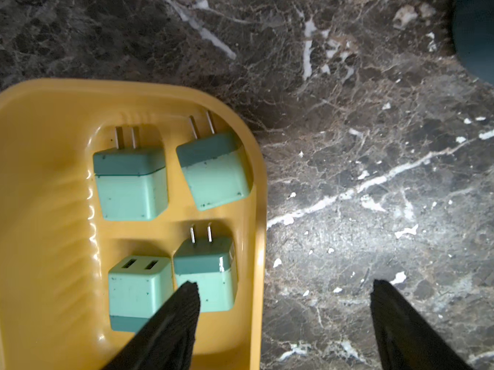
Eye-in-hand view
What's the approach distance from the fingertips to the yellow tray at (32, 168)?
0.08 metres or so.

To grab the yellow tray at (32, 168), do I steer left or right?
Left, judging by the image.

